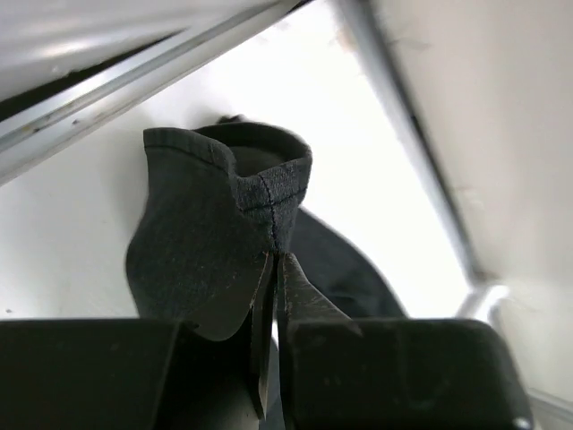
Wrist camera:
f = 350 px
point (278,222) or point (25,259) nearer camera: point (278,222)
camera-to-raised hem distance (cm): 13.7
